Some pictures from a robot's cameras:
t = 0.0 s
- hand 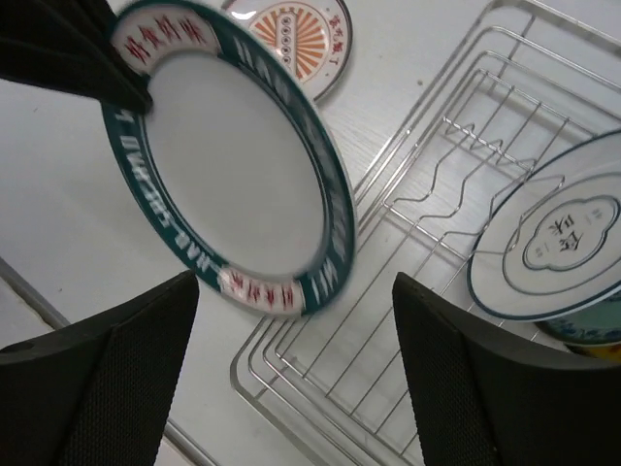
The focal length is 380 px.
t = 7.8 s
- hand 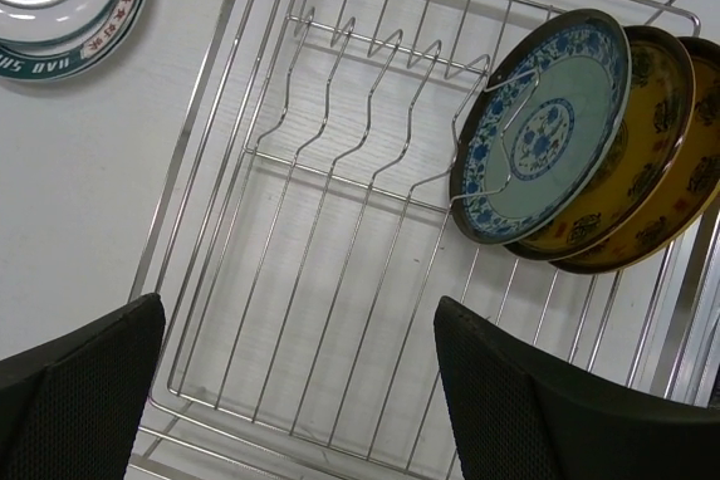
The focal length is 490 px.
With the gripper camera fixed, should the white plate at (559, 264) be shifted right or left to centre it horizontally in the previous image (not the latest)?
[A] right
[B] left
B
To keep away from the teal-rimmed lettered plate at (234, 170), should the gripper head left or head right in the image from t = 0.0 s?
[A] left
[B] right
B
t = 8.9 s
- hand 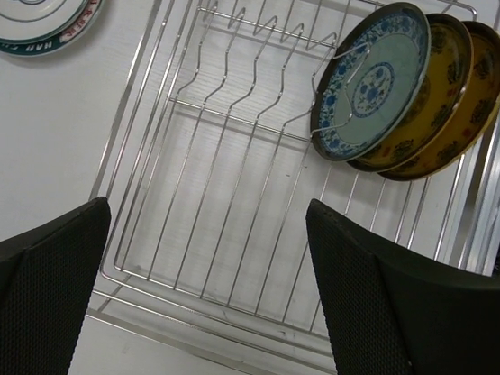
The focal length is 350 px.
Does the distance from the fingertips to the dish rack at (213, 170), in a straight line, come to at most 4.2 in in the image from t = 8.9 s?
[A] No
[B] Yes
A
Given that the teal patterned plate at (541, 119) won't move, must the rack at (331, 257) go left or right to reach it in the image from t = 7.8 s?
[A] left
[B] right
B
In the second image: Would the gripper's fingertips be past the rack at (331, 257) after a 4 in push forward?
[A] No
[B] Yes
A
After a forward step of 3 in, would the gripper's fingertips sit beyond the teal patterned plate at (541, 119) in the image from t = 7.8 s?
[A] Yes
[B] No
B
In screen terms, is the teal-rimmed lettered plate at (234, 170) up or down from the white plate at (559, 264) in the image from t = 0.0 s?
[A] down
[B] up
B
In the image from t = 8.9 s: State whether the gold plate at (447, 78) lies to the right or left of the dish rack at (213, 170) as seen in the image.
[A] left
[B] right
B
